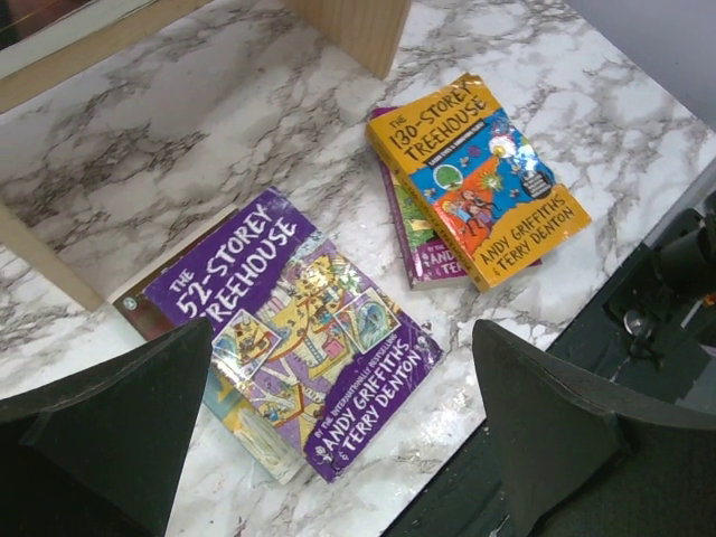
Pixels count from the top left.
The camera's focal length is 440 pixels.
Prompt: Where would the orange book @ (481, 179) land, bottom or top, once the image is given a quarter-turn clockwise?
Response: Bottom

Prompt: If a horizontal line sweeps down the photo from its top edge, which would it touch first, the purple book @ (302, 336) or the orange book @ (481, 179)?
Response: The orange book

Prompt: If the arm must approach the purple book @ (302, 336) from the side without crossing over the orange book @ (481, 179) in the image, should it come from the left or right?
Response: Left

